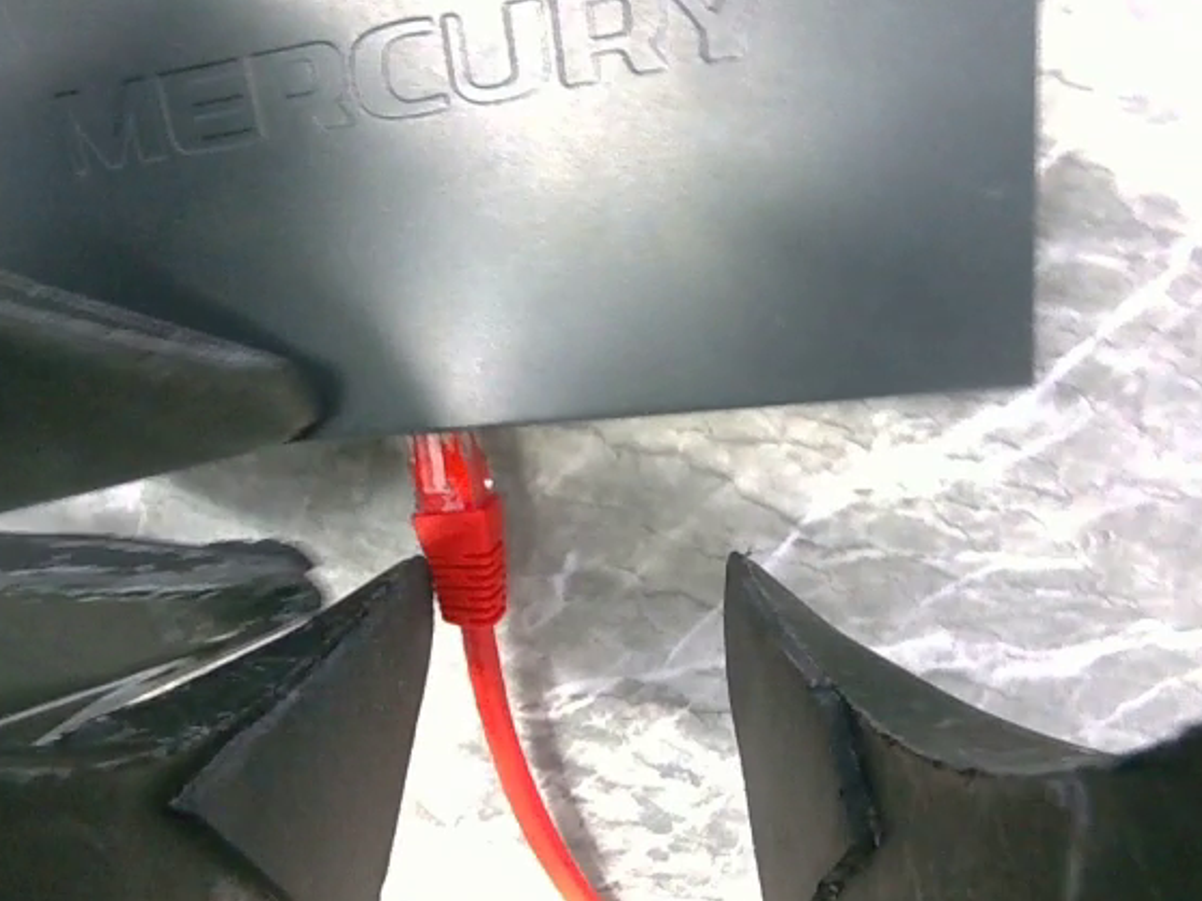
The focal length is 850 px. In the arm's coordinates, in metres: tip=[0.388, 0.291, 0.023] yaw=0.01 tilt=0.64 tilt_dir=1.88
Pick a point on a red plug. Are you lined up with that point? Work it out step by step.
Red plug: at (451, 501)
Spot straight below the gripper: (584, 563)
Gap right in the picture ≈ -0.019 m
Gap up in the picture ≈ 0.016 m
Picture right, in the arm's axes = (cos(yaw), sin(yaw)) = (cos(0.01), sin(0.01)) = (1.000, 0.010)
Picture up, in the arm's axes = (-sin(yaw), cos(yaw)) = (-0.010, 1.000)
Move = gap right × picture right + gap up × picture up = -0.019 × (1.000, 0.010) + 0.016 × (-0.010, 1.000) = (-0.019, 0.016) m
Goal = tip + move = (0.388, 0.291) + (-0.019, 0.016) = (0.369, 0.307) m
Length of the move = √((-0.019)² + 0.016²) = 0.025 m
Lined up (within 0.02 m)? 0.025 ≥ 0.02, so no
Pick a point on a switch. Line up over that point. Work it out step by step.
Switch: at (546, 201)
Spot straight below the gripper: (584, 563)
Gap right in the picture ≈ 0.002 m
Gap up in the picture ≈ 0.063 m
Picture right, in the arm's axes = (cos(yaw), sin(yaw)) = (cos(0.01), sin(0.01)) = (1.000, 0.010)
Picture up, in the arm's axes = (-sin(yaw), cos(yaw)) = (-0.010, 1.000)
Move = gap right × picture right + gap up × picture up = 0.002 × (1.000, 0.010) + 0.063 × (-0.010, 1.000) = (0.001, 0.063) m
Goal = tip + move = (0.388, 0.291) + (0.001, 0.063) = (0.389, 0.354) m
Length of the move = √(0.001² + 0.063²) = 0.063 m
Already lined up (within 0.02 m)? 0.063 ≥ 0.02, so no
